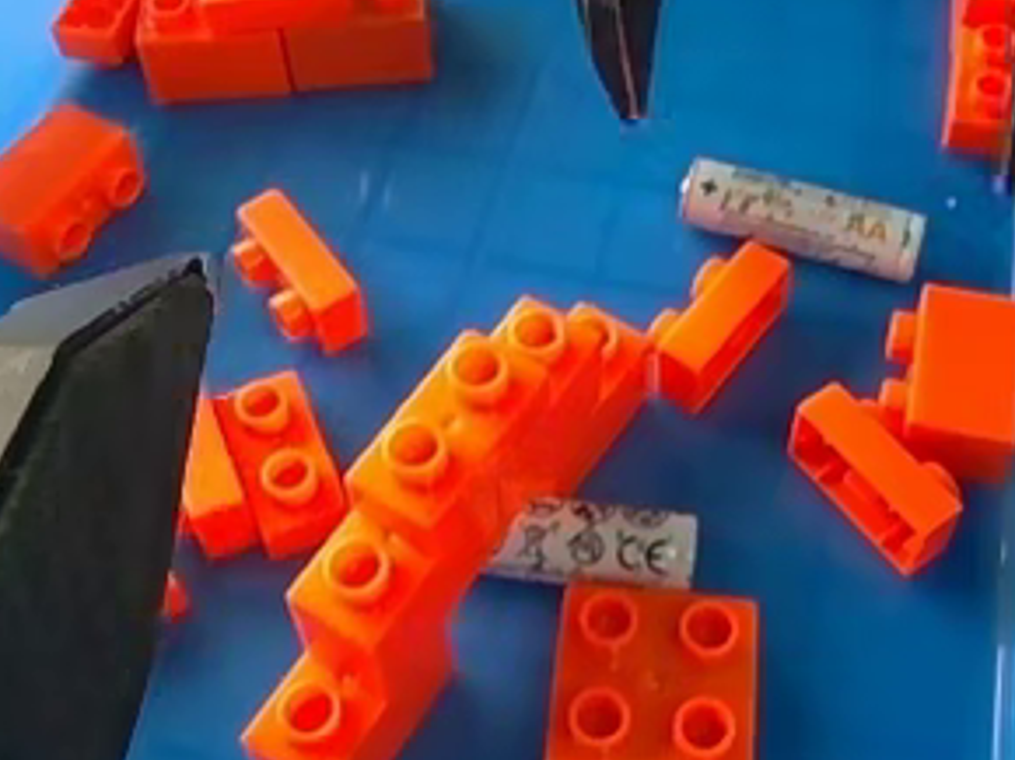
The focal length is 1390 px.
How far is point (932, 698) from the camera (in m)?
0.21
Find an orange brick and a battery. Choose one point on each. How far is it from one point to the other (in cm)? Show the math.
Orange brick: at (652, 702), depth ≈ 20.4 cm
Battery: at (817, 222), depth ≈ 26.2 cm
Offset across the image ≈ 7.9 cm
Depth offset = 26.2 - 20.4 = 5.8 cm
Total distance = sqrt(offset across the image^2 + depth offset^2) = sqrt(7.9^2 + 5.8^2) = 9.8 cm
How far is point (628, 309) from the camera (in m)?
0.26
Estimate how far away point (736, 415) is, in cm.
24.6
